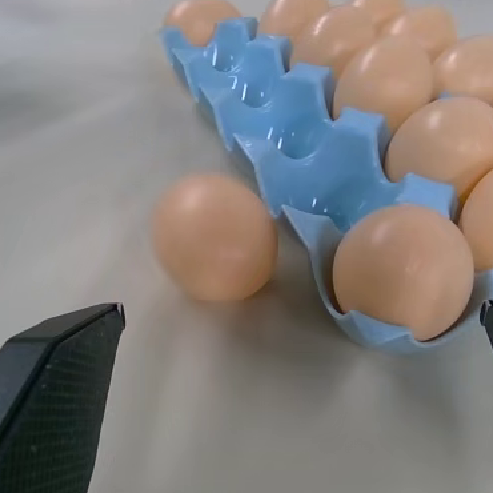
Would a ruler show the egg near (213, 235) as wider than 3 centimeters? Write 1 for yes and 0 for no.
1

